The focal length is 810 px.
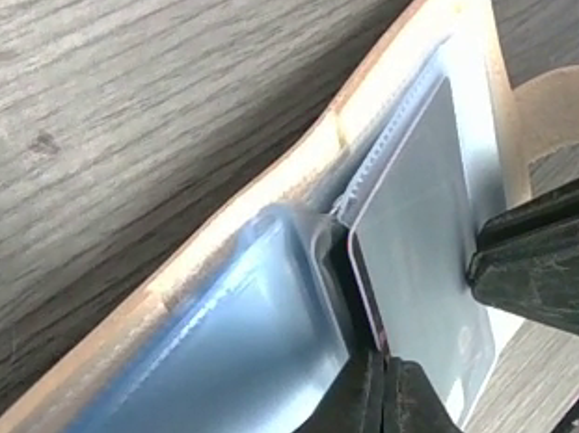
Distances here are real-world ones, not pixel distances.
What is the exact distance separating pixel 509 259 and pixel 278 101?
2.49 inches

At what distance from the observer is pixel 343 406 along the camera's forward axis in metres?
0.113

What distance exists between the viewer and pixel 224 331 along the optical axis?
0.457 ft

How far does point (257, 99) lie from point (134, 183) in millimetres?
27

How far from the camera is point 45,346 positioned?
0.126m

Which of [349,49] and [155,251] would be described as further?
[349,49]

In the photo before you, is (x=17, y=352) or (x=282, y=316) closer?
(x=17, y=352)

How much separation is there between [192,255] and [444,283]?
0.223 ft

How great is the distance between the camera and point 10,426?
122 mm

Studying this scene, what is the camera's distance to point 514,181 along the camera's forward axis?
197 mm

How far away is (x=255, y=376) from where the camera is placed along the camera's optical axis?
146 mm

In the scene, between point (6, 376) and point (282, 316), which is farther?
point (282, 316)

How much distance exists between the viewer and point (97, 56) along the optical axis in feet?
0.403

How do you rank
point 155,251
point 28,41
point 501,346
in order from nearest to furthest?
point 28,41 < point 155,251 < point 501,346

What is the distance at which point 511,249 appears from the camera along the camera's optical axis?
174 millimetres

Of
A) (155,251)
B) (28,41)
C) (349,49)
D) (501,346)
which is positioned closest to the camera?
(28,41)

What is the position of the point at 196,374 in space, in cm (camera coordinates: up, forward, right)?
(-2.7, 13.7, -1.5)

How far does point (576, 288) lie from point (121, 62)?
0.105m

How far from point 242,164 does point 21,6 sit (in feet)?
0.147

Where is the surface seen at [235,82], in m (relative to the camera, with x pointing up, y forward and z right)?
(0.022, 0.140, -0.009)

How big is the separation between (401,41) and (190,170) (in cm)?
5.1

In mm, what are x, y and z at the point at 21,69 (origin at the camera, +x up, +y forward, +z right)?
(20, 116, -36)

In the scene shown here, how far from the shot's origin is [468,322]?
193mm
